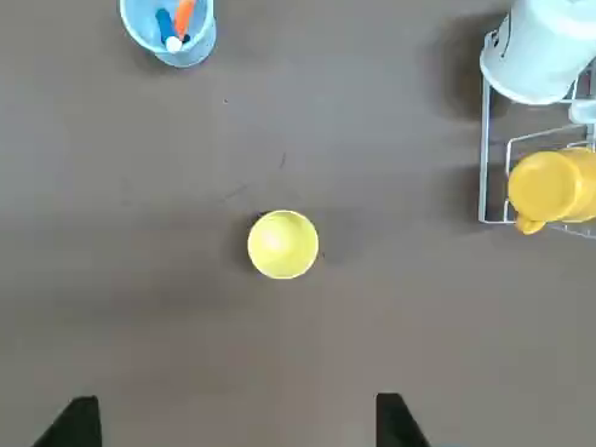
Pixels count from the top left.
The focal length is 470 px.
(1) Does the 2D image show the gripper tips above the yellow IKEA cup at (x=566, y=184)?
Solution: no
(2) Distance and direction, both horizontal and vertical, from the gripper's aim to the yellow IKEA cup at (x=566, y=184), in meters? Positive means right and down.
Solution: 0.277, -0.066
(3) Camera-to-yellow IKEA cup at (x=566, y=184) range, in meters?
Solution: 0.420
